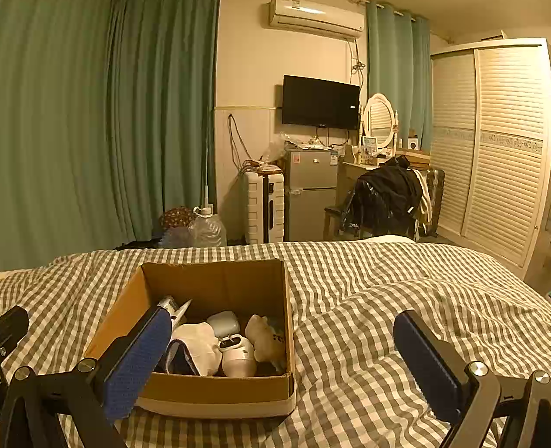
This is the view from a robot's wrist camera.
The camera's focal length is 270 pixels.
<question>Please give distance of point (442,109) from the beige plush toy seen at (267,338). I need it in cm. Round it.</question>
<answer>304 centimeters or so.</answer>
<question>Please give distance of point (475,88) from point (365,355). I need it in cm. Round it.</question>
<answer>278 centimeters or so.</answer>
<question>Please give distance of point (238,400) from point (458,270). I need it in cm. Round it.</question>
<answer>60 centimeters or so.</answer>
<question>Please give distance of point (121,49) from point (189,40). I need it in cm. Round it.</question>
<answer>63 centimeters or so.</answer>
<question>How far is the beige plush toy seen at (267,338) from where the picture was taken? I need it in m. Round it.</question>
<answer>0.32 meters from the camera.</answer>
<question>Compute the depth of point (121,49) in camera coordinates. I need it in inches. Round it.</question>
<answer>66 inches from the camera.</answer>
